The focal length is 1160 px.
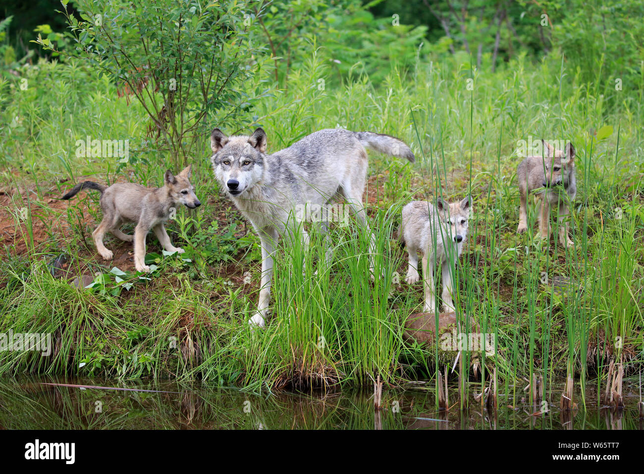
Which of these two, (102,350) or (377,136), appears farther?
(377,136)

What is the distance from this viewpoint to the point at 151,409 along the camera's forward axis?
8781mm

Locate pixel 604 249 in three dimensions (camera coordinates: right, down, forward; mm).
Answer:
(2487, 107, 10219)

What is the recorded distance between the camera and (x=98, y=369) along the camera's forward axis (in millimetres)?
10297

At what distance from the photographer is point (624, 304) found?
952cm

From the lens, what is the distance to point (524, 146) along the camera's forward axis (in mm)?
14023

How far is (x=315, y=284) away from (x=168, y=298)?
7.43ft

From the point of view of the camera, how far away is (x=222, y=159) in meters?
10.6

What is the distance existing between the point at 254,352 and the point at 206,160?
14.6 ft

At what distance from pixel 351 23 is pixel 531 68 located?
257 inches

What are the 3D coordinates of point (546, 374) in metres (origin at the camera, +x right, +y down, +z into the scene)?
(1.56, 0.96, 8.08)

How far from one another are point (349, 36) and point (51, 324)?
18112 mm

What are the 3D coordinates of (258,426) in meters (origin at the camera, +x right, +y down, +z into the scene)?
(-0.45, 1.33, 8.16)

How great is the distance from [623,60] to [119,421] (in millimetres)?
12251

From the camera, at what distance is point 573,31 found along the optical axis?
18531 millimetres

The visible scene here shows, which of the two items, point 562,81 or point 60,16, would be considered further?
point 60,16

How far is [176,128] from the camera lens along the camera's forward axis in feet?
42.8

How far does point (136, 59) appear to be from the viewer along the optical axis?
1199 cm

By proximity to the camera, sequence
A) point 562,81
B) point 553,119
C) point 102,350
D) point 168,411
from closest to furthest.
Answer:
point 168,411 < point 102,350 < point 553,119 < point 562,81

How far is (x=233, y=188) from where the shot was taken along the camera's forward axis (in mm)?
9820

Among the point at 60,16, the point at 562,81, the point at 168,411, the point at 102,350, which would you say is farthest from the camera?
the point at 60,16

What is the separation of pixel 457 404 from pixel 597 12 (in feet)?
39.7

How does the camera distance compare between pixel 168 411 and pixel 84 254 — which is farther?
pixel 84 254
